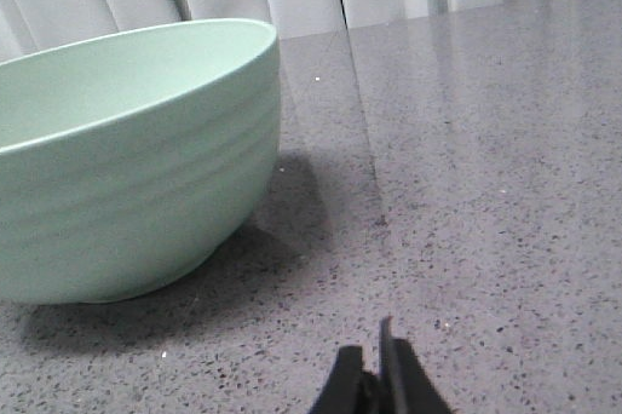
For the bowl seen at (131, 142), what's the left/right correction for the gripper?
0.085 meters to the left
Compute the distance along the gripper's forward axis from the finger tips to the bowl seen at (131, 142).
0.106 meters
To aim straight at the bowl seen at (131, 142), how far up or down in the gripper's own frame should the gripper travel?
0.025 meters up
